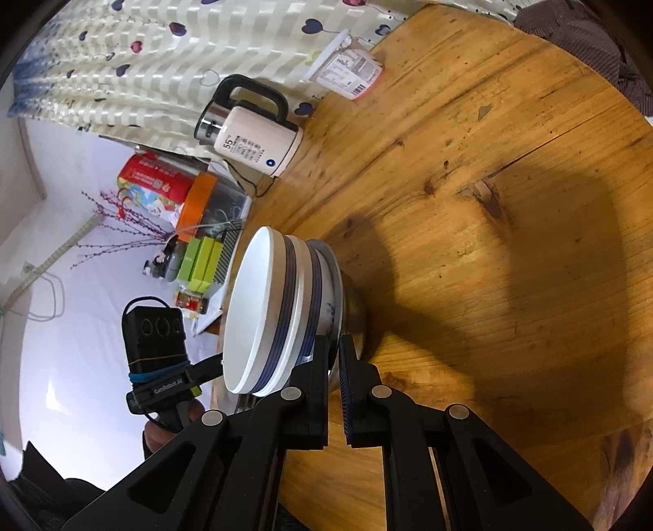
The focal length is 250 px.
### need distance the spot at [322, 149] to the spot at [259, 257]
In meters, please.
0.276 m.

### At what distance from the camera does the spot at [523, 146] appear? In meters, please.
0.098 m.

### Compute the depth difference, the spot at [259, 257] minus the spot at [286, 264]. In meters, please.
0.051 m.

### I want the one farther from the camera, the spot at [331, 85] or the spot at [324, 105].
The spot at [324, 105].

